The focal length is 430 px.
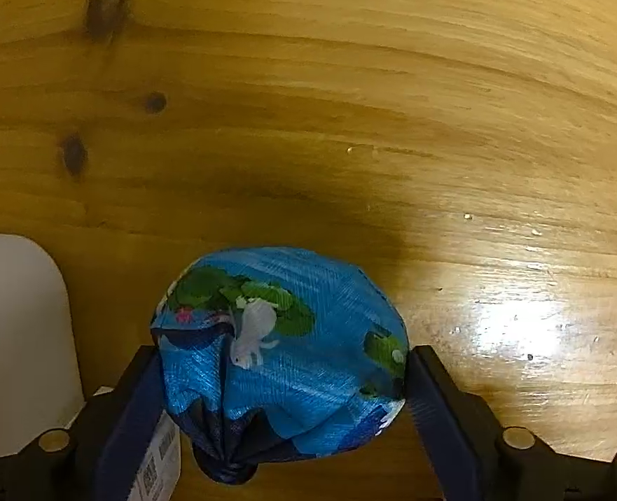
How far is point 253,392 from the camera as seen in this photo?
0.097 m

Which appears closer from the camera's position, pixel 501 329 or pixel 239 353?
pixel 239 353

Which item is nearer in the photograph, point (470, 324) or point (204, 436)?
point (204, 436)

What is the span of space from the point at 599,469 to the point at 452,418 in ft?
0.115

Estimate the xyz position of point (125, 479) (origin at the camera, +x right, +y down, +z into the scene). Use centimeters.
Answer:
(-3.6, 4.7, 7.2)

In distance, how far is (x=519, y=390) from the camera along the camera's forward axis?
147mm

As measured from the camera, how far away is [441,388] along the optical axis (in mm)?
91

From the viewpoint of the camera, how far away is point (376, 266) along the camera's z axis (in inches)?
5.74

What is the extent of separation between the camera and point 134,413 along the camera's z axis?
0.270 feet

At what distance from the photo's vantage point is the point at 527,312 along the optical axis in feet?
0.473

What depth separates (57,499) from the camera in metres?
0.052

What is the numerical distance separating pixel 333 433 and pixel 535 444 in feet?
0.163

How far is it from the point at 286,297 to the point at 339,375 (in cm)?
2.3

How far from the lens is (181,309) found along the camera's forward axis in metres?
0.100

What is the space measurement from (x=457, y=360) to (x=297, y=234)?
0.242 ft

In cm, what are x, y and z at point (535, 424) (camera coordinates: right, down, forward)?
(9.5, 7.3, 15.1)
